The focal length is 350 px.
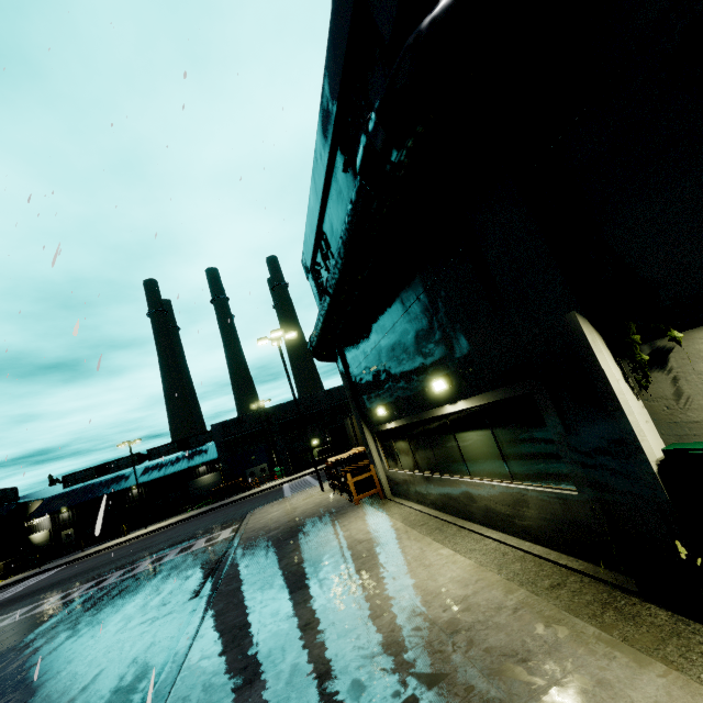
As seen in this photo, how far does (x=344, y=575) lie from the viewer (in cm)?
734

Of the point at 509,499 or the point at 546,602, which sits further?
the point at 509,499

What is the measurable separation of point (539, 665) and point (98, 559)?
35941 millimetres

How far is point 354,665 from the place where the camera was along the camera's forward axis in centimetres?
442

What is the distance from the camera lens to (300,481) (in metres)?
34.8

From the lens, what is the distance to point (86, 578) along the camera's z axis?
818 inches

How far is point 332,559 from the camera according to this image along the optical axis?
852 centimetres

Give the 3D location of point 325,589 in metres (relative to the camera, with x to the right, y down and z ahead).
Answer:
(-0.51, 4.71, 6.96)

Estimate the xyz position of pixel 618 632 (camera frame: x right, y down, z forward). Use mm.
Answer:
(2830, 2969, 3719)

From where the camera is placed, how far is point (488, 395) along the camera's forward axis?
6.16m

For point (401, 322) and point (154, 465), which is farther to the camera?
point (154, 465)

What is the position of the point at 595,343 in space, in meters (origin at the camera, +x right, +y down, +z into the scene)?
(2.65, -0.09, 3.81)

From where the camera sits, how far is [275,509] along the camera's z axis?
66.3 ft

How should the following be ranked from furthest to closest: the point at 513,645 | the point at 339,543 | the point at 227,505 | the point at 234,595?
the point at 227,505 > the point at 339,543 > the point at 234,595 > the point at 513,645

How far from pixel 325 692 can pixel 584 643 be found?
9.55 ft

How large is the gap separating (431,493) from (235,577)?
19.5 feet

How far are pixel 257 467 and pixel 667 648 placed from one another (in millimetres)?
51399

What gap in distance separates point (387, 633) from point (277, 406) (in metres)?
49.7

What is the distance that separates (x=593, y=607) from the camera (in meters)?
4.19

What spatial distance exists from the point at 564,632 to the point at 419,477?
21.8ft

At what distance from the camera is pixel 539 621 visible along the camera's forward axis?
4062mm

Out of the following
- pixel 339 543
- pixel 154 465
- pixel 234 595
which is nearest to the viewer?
pixel 234 595

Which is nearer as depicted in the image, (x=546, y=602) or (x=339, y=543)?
(x=546, y=602)
